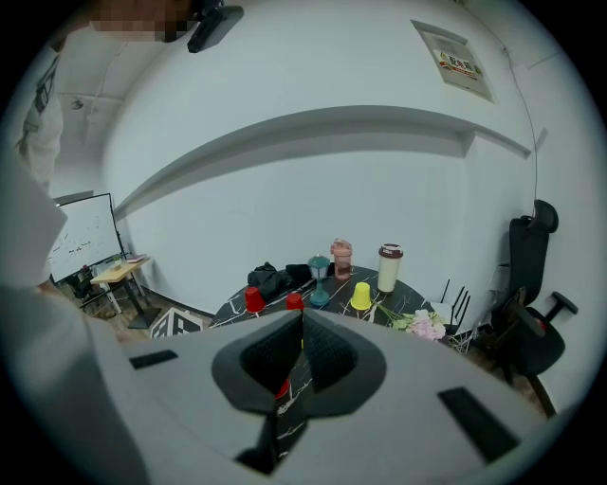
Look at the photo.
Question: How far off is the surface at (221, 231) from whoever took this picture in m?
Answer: The depth is 0.94 m.

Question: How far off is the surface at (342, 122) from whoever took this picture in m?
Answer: The depth is 0.59 m.

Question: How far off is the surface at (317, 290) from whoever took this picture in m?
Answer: The depth is 0.52 m.

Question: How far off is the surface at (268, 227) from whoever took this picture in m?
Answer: The depth is 0.85 m.

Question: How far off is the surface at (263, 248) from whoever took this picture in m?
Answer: The depth is 0.90 m.

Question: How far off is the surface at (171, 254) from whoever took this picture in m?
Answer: The depth is 1.18 m.

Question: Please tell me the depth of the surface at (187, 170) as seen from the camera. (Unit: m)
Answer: About 0.86 m.

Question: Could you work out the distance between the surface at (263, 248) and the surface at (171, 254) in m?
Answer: Best guess: 1.15 m.

